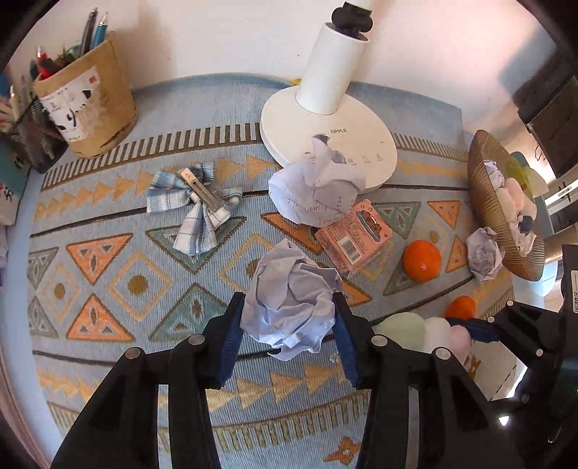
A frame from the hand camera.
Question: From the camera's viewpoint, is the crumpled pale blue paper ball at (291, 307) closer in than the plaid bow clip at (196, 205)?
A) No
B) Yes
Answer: B

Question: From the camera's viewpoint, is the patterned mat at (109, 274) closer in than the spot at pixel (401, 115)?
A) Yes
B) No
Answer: A

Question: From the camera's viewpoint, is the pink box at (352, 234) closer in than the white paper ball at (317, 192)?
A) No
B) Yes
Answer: A

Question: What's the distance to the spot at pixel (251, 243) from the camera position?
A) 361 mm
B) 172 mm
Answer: B

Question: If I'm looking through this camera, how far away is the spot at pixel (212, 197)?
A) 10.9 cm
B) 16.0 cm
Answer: B

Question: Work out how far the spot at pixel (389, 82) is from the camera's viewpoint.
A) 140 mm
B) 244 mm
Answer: B

